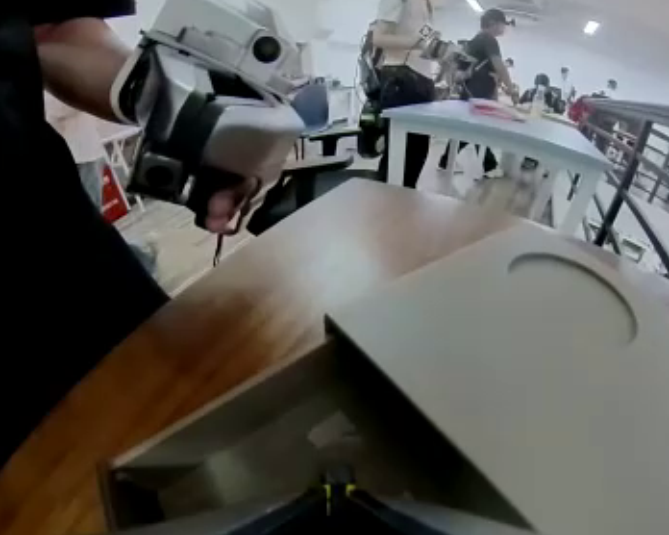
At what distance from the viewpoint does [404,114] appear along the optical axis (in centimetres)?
104.3

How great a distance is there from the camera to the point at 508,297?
0.452 ft

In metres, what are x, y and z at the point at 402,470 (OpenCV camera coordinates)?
(0.032, 0.093, 0.110)

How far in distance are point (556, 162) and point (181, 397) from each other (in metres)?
1.192

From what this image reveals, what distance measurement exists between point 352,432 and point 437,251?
7.56 inches

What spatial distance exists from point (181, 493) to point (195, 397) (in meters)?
0.058

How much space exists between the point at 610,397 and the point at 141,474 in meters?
0.209

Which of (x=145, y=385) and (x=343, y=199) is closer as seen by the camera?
(x=145, y=385)

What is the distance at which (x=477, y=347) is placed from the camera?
0.369 feet

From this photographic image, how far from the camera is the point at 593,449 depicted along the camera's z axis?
0.068m

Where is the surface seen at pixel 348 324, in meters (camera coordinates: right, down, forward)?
(0.006, 0.025, 0.127)

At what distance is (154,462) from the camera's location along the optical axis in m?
0.094

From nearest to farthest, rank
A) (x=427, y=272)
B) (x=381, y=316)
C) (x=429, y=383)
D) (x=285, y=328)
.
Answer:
1. (x=429, y=383)
2. (x=381, y=316)
3. (x=427, y=272)
4. (x=285, y=328)

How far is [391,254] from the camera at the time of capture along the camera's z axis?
264 millimetres

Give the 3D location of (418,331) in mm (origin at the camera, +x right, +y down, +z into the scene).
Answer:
(37, 27, 122)

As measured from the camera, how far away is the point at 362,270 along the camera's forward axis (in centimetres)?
24.6

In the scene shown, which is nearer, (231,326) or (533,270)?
(533,270)

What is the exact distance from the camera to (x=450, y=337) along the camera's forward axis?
0.386 feet

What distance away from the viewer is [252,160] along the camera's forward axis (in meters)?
0.154

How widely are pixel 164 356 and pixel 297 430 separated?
113 millimetres

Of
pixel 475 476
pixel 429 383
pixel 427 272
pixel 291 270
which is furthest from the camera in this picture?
pixel 291 270

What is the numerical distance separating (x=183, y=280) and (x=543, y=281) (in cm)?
172.3

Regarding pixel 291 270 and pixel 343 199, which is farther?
pixel 343 199
